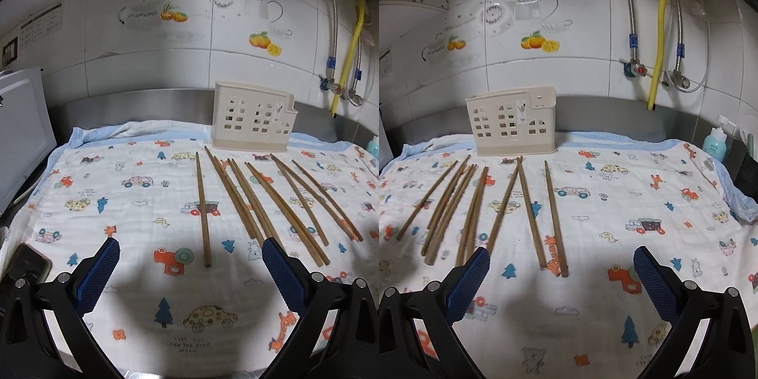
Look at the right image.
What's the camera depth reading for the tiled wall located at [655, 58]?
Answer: 35.6cm.
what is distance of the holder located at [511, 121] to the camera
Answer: 34.2cm.
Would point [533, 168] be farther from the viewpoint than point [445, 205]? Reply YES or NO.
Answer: YES.
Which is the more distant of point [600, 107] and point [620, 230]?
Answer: Point [600, 107].
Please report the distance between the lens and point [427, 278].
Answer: 14.9cm.
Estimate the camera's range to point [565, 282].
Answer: 16.8cm.
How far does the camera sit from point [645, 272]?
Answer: 9.0cm.
